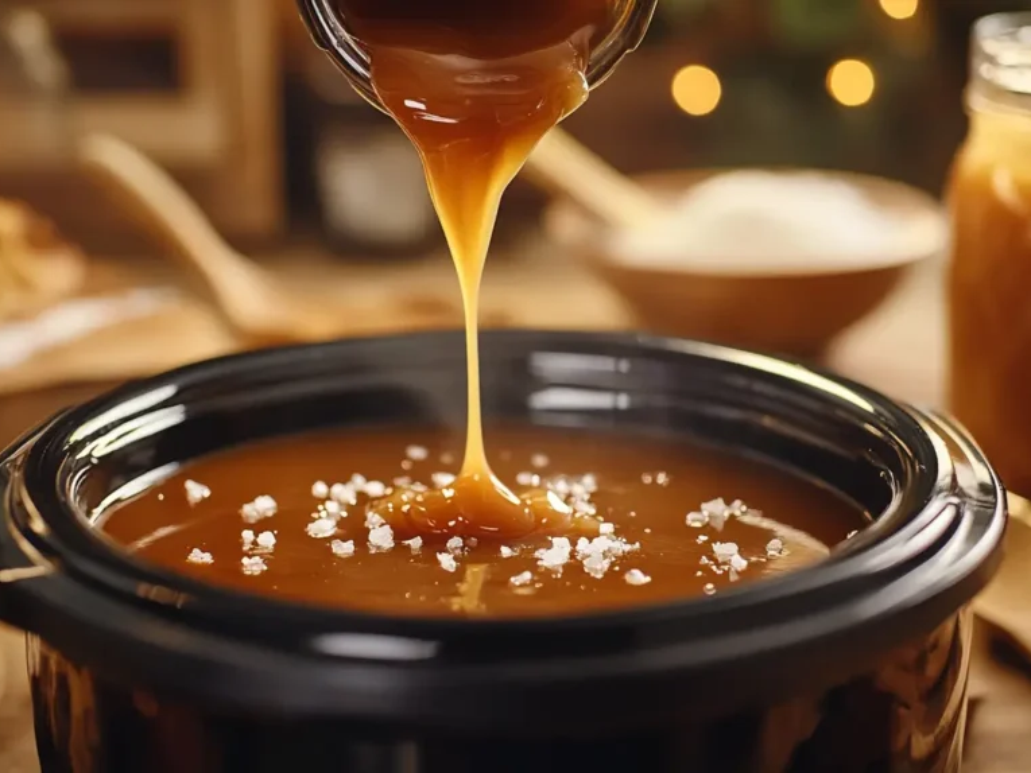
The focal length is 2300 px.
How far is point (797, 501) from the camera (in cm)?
59.1
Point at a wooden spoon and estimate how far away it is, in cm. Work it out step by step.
Pixel: (248, 279)
Edge pixels: (78, 155), (510, 323)
Size in the image = √((510 - 78)² + (323 - 155)²) = 464 px
Real size ≈ 16.9 cm
Depth = focal length × real size / size in the image = 2300 × 16.9 / 464 = 83.8 cm
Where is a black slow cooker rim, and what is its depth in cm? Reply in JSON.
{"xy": [719, 612], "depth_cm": 46.5}
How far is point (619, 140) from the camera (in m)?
1.049
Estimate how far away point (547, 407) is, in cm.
63.9
